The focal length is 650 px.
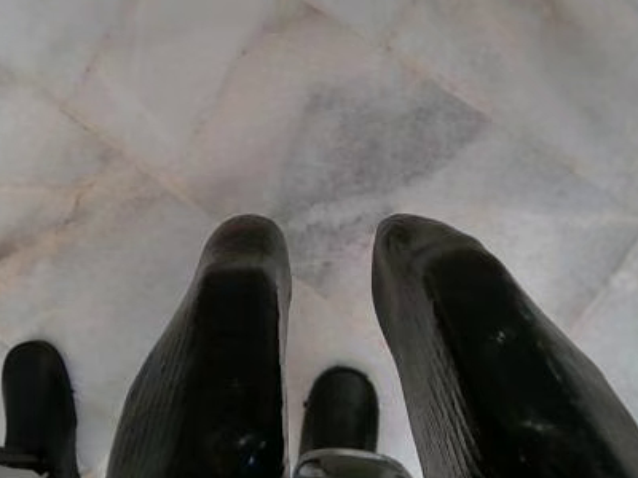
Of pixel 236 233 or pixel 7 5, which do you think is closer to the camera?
pixel 236 233

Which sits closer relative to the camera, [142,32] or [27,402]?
[27,402]

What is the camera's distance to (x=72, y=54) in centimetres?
69.9

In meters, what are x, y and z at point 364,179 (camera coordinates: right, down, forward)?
(0.047, -0.063, 0.675)

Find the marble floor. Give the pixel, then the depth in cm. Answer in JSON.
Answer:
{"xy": [279, 56], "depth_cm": 68.8}

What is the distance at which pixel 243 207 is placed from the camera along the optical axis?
0.68 meters

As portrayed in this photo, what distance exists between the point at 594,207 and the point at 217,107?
1.315ft

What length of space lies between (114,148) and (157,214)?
8.9 centimetres

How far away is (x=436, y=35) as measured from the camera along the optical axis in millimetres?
684

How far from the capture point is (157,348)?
0.07m

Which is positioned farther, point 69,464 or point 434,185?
point 434,185

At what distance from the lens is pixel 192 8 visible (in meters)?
0.70

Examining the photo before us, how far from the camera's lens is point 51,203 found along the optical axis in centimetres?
68.5

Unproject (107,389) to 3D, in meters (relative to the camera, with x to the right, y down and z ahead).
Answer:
(-0.221, 0.158, 0.669)

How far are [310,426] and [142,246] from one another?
0.826 feet

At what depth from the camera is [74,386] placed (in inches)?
26.43

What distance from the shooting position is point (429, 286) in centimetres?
7.6

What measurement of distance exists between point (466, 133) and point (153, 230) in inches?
13.55
